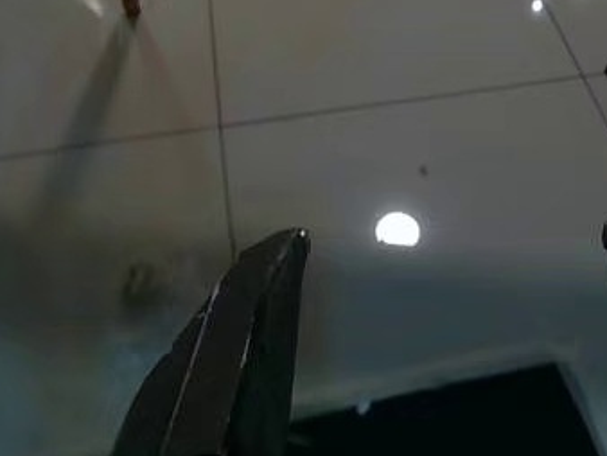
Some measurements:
Farther one, the point at [169, 92] or the point at [568, 429]? Answer: the point at [169, 92]
need distance the point at [42, 365] to the point at [351, 394] Answer: 33.3 centimetres
From the camera, how far is the point at [42, 365]? Answer: 84.7 centimetres
Please tell me the depth of the point at [351, 394] as seen from the camera. Answer: 80.9 centimetres
